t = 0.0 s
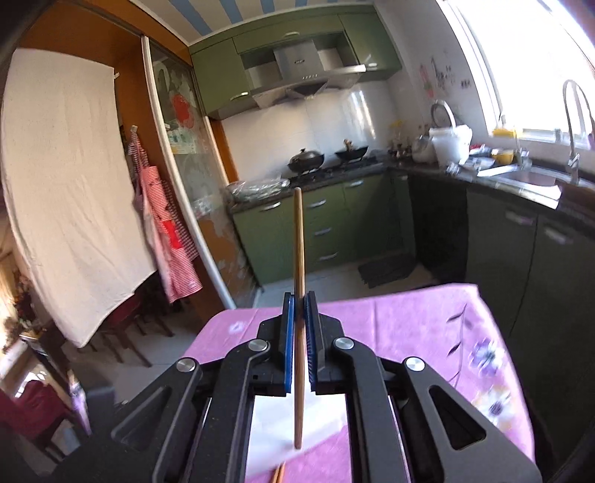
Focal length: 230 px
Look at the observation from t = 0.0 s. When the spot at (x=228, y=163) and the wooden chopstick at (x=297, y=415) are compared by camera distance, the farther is the spot at (x=228, y=163).
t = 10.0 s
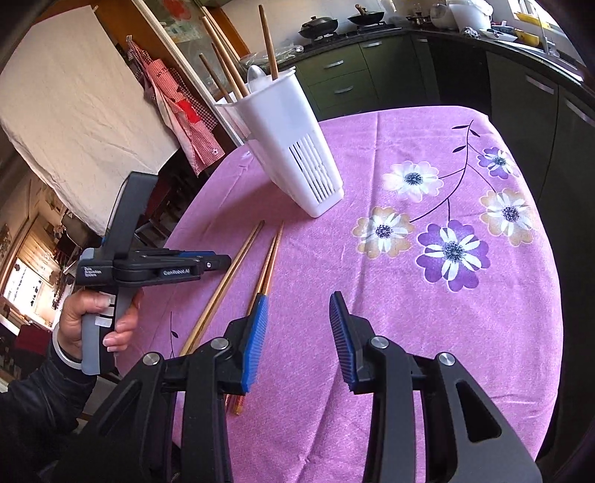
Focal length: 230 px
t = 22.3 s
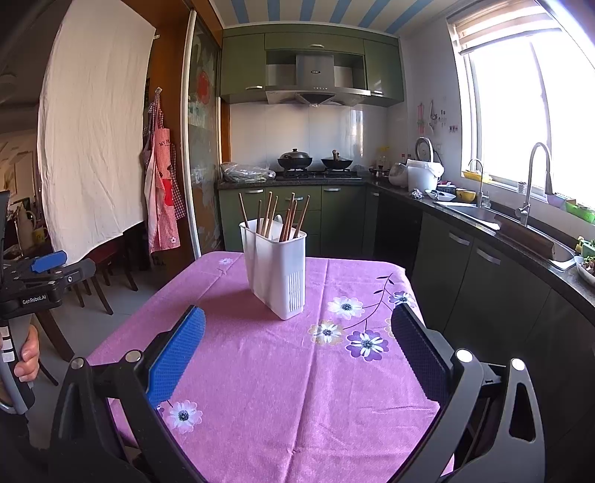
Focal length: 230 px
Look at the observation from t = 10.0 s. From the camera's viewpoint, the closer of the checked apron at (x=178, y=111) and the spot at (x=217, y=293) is the spot at (x=217, y=293).
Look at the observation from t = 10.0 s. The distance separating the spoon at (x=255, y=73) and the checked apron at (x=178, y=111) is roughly 1.1 m.
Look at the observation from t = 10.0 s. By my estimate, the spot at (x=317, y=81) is 1.4 m from the camera.
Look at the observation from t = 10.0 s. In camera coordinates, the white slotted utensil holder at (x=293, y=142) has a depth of 0.2 m.
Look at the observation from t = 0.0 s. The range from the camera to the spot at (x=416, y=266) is 1.6 m.
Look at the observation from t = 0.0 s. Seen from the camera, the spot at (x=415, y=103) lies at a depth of 1.5 m.
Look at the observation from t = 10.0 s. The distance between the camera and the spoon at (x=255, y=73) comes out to 0.2 m.
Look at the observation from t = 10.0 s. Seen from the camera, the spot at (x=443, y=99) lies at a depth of 1.0 m.
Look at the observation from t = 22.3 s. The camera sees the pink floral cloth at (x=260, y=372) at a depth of 0.3 m.
